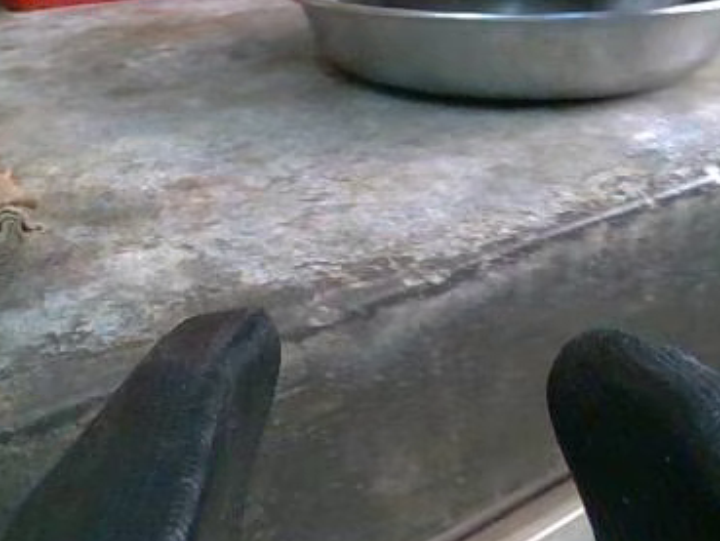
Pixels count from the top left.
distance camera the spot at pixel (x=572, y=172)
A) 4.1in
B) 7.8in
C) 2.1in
B

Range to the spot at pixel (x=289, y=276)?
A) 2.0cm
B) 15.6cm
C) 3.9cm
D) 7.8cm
B

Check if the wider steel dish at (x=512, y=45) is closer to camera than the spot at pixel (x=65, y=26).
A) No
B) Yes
B

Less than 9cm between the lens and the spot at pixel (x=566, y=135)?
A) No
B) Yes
A

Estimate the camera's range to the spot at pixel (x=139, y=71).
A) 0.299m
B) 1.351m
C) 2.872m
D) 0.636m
A

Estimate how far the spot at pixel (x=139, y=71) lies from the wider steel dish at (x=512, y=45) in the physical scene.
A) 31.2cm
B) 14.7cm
B

